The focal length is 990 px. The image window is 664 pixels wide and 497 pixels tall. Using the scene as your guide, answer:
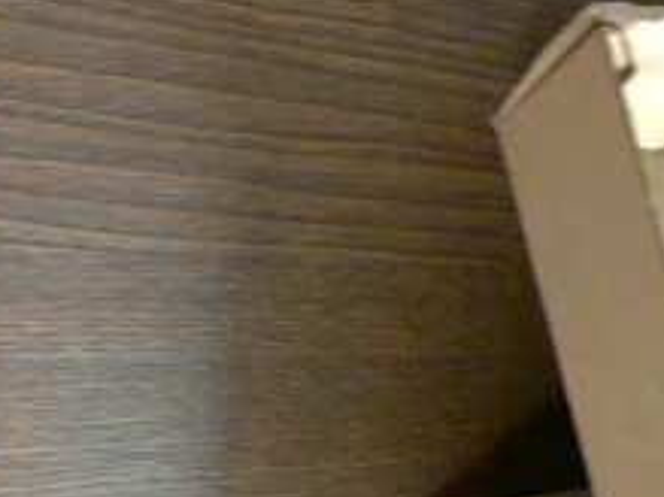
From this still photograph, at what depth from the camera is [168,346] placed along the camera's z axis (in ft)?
0.712

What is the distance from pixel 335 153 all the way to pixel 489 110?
0.040m

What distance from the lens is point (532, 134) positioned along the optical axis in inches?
8.19

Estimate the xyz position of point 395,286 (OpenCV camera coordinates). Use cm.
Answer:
(1.6, 0.9, 23.6)

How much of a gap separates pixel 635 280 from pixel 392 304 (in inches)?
2.82

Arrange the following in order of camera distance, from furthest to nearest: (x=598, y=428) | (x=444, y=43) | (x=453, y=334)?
1. (x=453, y=334)
2. (x=444, y=43)
3. (x=598, y=428)

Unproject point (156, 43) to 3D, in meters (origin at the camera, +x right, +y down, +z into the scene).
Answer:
(-0.034, -0.040, 0.198)

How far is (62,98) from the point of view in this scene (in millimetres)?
195

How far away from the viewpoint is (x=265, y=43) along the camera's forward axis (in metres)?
0.207

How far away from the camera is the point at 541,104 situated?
8.06 inches

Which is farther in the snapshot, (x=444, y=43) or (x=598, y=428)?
(x=444, y=43)

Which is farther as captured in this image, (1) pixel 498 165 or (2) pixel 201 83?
(1) pixel 498 165

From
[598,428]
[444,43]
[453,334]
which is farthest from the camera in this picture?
[453,334]

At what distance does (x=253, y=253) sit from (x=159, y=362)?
31mm

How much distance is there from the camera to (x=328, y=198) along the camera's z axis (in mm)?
223

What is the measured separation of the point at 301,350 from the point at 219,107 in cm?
6.0

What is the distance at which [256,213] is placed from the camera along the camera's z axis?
216 mm

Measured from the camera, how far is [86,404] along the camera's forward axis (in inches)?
8.40

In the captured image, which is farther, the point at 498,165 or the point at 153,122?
the point at 498,165

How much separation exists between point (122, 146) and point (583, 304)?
9.7 centimetres

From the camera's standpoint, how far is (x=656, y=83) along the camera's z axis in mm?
204

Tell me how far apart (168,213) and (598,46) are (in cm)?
9.3

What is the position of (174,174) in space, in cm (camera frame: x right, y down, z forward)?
(-3.2, -1.5, 20.7)
